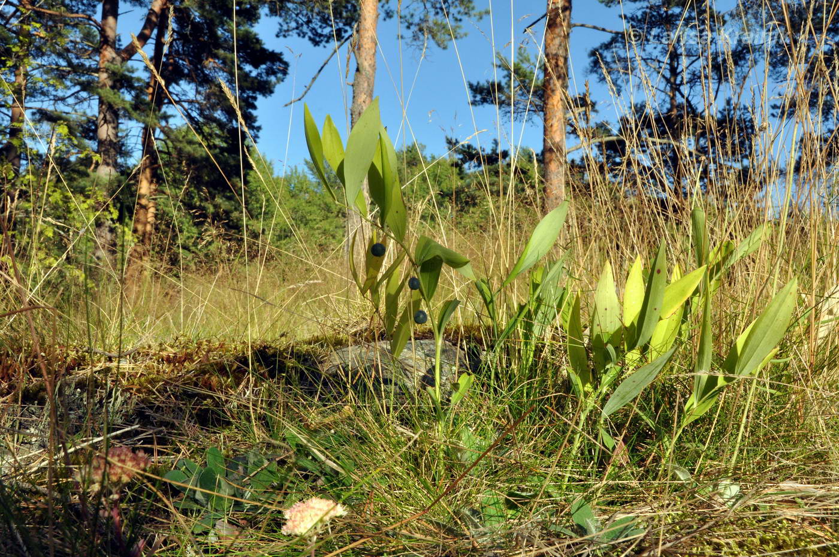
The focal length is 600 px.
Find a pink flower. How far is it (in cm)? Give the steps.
Location: (112, 469)
Opposite edges: (79, 481), (148, 456)
Apparent span = sqrt((148 - 79)^2 + (481 - 456)^2) = 73 px
Actual span ≈ 5.4 cm
Distance from the camera = focal length * actual span / apparent span = 600 * 5.4 / 73 = 44.4 cm
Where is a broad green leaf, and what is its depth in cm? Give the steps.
Location: (704, 351)
Opposite edges: (700, 401), (707, 275)
Apparent span = sqrt((707 - 700)^2 + (401 - 275)^2) = 126 px
Actual span ≈ 10.1 cm
Distance from the camera = focal length * actual span / apparent span = 600 * 10.1 / 126 = 48.1 cm
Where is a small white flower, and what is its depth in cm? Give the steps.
Location: (310, 516)
Opposite edges: (283, 526), (342, 505)
Apparent span = sqrt((342 - 283)^2 + (526 - 505)^2) = 63 px
Actual span ≈ 4.0 cm
Distance from the camera = focal length * actual span / apparent span = 600 * 4.0 / 63 = 38.1 cm
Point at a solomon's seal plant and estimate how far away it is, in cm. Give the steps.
Location: (407, 250)
Opposite edges: (306, 106), (470, 383)
Apparent span = sqrt((470 - 306)^2 + (383 - 106)^2) = 322 px
Actual span ≈ 24.0 cm
Distance from the camera = focal length * actual span / apparent span = 600 * 24.0 / 322 = 44.7 cm
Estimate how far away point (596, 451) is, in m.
0.528
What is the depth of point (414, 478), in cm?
49.8
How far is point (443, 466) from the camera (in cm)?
50.6
